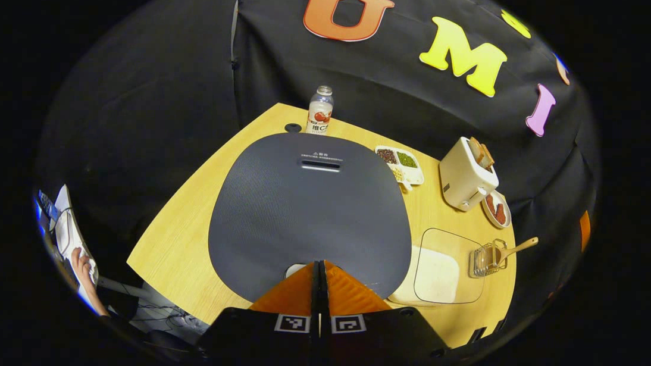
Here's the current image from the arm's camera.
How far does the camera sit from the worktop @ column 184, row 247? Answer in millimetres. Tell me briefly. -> 273 millimetres.
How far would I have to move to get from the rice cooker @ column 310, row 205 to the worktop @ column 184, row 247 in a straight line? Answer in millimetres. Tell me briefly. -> 302 millimetres or so.
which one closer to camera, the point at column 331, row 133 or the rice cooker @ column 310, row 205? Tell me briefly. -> The rice cooker @ column 310, row 205, I think.
